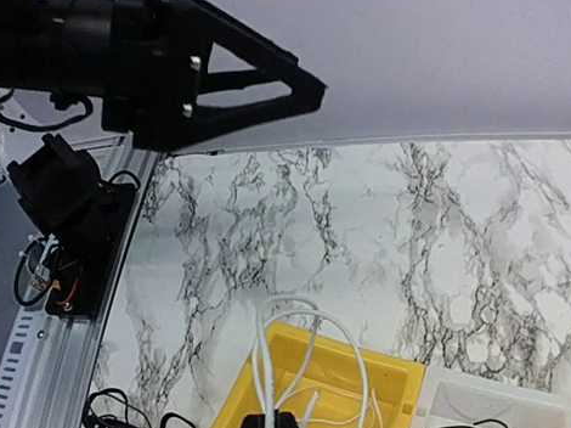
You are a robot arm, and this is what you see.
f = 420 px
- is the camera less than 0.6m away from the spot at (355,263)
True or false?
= true
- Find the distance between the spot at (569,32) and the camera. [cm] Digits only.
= 45.8
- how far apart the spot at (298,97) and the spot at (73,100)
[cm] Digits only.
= 12.4
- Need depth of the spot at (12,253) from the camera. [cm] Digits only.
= 48.4
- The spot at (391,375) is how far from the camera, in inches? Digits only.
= 10.6
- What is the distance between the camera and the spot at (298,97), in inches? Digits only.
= 7.5
